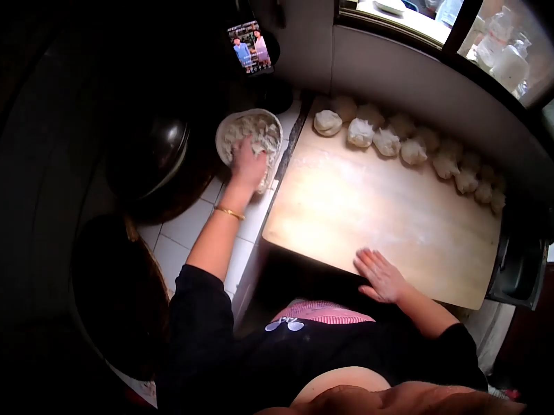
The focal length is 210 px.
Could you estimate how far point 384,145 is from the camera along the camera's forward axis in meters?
0.509

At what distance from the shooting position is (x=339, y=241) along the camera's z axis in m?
0.520

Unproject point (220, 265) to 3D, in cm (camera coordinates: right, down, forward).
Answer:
(-9.8, 10.2, 35.7)

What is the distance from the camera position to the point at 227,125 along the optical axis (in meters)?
0.513

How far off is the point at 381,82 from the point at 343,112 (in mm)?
201

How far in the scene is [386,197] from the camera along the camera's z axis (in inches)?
20.40

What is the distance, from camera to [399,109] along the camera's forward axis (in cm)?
50.9

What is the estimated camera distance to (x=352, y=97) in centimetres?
54.8

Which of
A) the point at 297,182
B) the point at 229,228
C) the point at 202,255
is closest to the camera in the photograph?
the point at 202,255

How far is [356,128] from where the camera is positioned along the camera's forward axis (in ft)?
1.666

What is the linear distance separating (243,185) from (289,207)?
185mm

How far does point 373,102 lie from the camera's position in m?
0.532

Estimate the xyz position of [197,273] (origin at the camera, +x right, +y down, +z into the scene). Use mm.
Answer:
(-132, 112, 329)

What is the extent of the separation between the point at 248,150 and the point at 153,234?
0.428 meters

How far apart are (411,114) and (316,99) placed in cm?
30.2

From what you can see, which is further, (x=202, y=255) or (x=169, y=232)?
(x=169, y=232)

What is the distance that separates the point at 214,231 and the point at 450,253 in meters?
0.657

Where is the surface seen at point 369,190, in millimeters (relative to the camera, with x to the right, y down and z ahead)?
(246, -45, 529)

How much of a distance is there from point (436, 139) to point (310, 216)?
455 millimetres

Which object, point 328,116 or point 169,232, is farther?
point 169,232

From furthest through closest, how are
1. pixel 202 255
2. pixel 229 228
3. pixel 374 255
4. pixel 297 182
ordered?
pixel 297 182 > pixel 374 255 > pixel 229 228 > pixel 202 255

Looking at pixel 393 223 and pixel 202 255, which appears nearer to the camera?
pixel 202 255

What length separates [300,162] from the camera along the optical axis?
57.2cm
